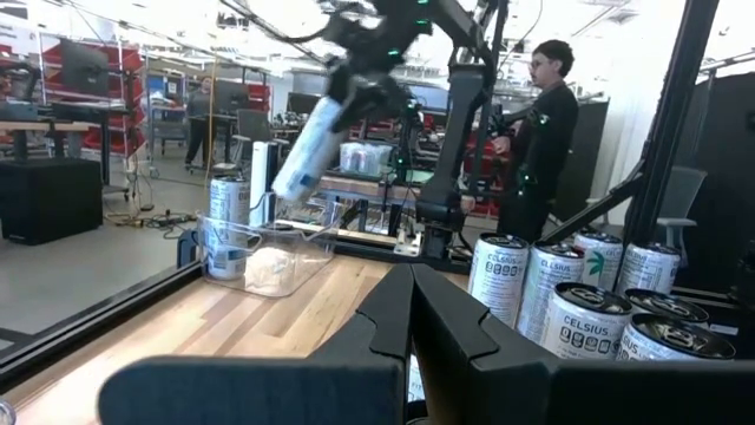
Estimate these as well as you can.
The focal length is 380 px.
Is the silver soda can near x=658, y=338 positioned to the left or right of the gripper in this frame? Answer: Right
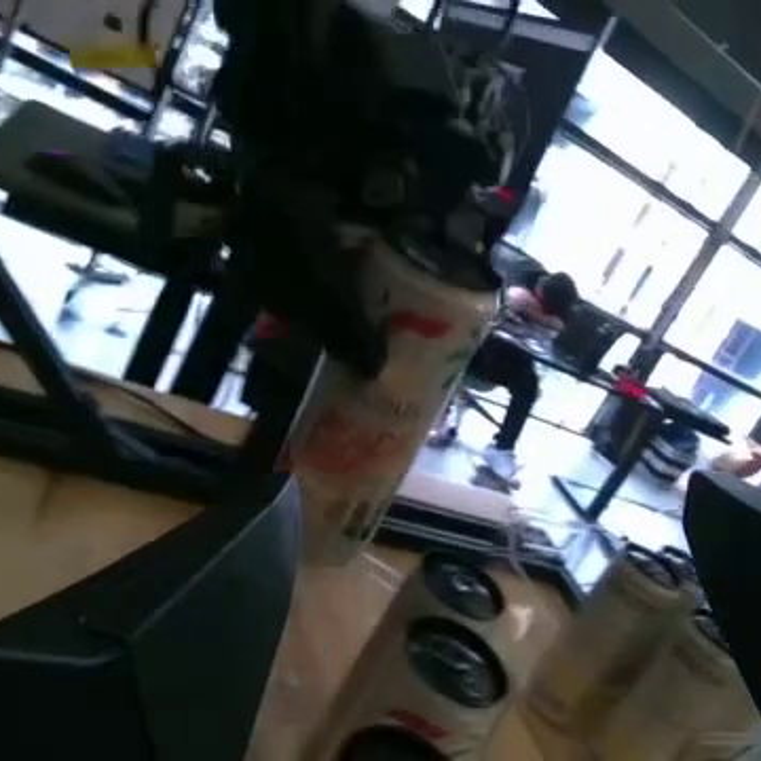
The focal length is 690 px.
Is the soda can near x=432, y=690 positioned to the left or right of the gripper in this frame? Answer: Left
